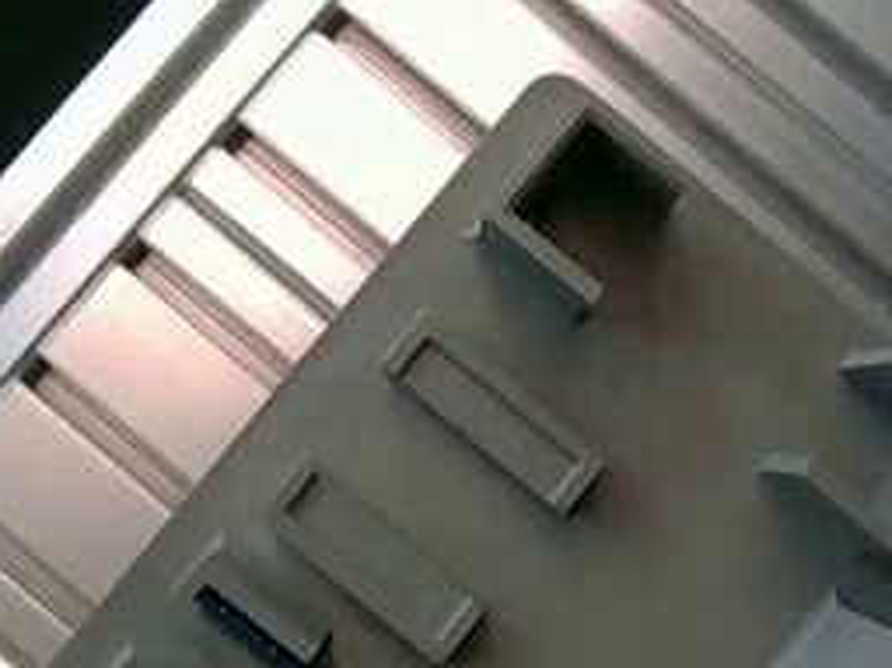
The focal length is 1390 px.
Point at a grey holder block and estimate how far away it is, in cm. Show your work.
Location: (466, 393)
Opposite edges: (403, 338), (586, 489)
Size in the image = sqrt((586 - 403)^2 + (489 - 338)^2) = 237 px
True size: about 5.8 cm
Depth = focal length * true size / size in the image = 1390 * 5.8 / 237 = 34.0 cm
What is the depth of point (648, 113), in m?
0.365
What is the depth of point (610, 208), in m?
0.357
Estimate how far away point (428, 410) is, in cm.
35.2
